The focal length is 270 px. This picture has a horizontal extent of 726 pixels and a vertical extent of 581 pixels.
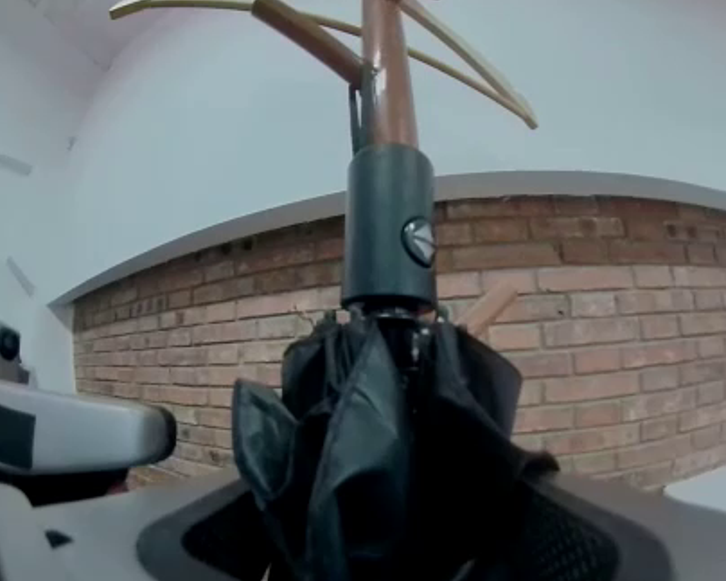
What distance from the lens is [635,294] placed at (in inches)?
16.98

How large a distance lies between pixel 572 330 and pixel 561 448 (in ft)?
0.837

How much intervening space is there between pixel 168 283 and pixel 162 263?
8.3 cm

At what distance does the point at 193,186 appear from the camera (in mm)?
638

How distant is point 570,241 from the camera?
49.5cm

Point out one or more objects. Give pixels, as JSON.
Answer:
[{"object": "coat stand", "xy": [376, 40]}]

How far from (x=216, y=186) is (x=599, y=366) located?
0.942 meters

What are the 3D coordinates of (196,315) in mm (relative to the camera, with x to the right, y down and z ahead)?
(-486, 60, 737)

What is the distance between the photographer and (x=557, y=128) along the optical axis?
41.5 cm

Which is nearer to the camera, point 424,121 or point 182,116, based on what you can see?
point 424,121

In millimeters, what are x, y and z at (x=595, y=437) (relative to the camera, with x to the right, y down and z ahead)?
(492, 296, 400)

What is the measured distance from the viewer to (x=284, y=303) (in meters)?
0.656

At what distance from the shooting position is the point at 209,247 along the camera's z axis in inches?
30.04

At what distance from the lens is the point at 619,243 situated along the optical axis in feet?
1.510

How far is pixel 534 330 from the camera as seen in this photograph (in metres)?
0.486

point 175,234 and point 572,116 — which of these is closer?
point 572,116

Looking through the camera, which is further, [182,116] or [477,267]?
[182,116]

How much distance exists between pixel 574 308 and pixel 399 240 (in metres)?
0.552
